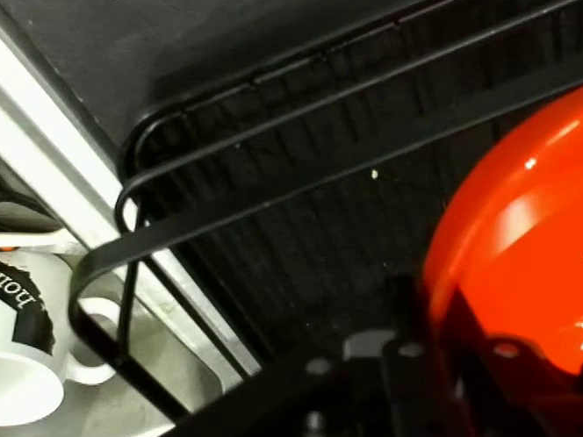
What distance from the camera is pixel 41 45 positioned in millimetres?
260

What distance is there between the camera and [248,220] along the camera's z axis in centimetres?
29.8

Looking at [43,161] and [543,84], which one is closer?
[543,84]

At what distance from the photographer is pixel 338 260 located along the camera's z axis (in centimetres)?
32.7

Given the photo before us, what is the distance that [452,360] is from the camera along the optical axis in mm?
136

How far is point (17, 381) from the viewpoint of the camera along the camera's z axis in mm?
441

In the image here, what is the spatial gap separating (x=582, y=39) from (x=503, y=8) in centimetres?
4.2

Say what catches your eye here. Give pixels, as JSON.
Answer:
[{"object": "wire rail", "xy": [306, 175]}]

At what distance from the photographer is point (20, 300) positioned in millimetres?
445

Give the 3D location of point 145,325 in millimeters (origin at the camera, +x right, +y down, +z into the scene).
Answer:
(-119, 87, 523)

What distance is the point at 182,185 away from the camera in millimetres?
276

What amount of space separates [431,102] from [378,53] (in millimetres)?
38

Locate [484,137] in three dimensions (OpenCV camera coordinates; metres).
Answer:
(0.088, -0.037, 0.292)

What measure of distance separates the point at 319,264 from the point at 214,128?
0.104 metres

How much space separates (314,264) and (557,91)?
184 millimetres

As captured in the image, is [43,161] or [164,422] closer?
[43,161]

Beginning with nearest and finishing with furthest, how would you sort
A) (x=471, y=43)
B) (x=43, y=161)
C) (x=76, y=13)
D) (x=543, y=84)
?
(x=543, y=84) < (x=471, y=43) < (x=76, y=13) < (x=43, y=161)

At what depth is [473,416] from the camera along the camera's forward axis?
0.124 metres
